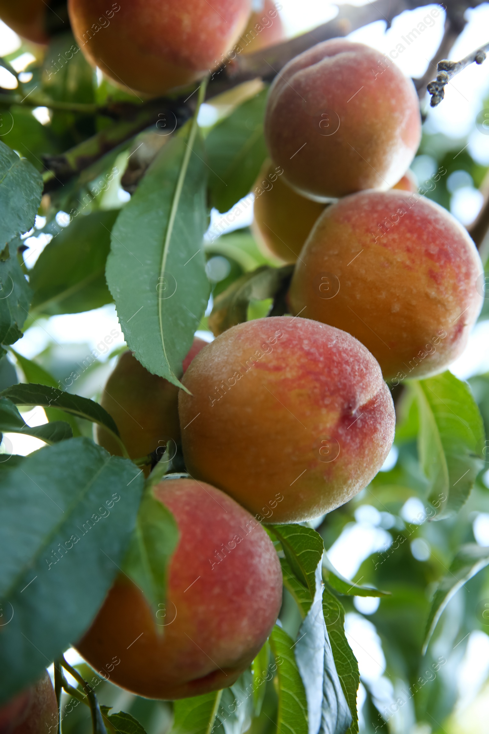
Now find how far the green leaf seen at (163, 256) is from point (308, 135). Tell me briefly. The distance of point (308, 135) from the green leaf seen at (163, 256) is about 79 millimetres.
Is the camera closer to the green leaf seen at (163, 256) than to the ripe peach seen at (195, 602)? nope
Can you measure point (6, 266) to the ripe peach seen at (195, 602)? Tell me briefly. The distance of point (6, 266) from the ripe peach seen at (195, 602) is about 143 millimetres.
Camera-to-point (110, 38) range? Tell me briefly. The camera sees point (110, 38) at a depth of 369 millimetres.
